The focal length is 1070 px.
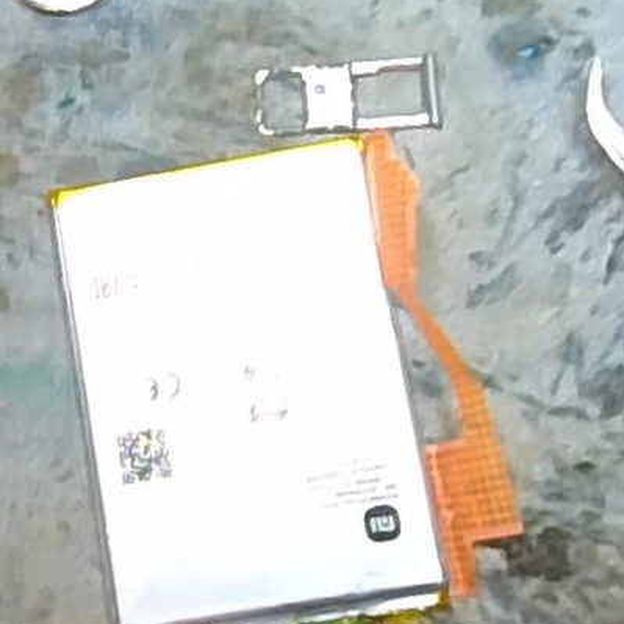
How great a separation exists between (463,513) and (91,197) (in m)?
0.097

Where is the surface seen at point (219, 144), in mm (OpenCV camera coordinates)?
(-20, -36, 225)

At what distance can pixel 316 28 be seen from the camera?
228 millimetres

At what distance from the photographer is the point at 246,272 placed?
0.720 feet

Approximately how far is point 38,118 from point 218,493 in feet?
0.288

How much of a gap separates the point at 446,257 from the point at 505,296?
0.56 inches

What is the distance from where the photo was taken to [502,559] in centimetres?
21.7

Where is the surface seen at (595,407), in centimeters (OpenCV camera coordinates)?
(5.5, 1.8, 22.0)

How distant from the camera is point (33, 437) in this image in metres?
0.219

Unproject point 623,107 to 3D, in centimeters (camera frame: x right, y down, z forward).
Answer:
(6.3, -4.2, 22.6)

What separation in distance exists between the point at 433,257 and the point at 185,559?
0.260 ft

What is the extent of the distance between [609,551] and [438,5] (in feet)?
0.380

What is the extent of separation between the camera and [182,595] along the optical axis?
21.3 cm

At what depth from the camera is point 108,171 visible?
224 millimetres

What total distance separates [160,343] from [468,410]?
0.062m

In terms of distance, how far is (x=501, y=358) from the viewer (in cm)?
22.5

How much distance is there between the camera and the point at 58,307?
22.1 cm

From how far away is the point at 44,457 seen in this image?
218 mm
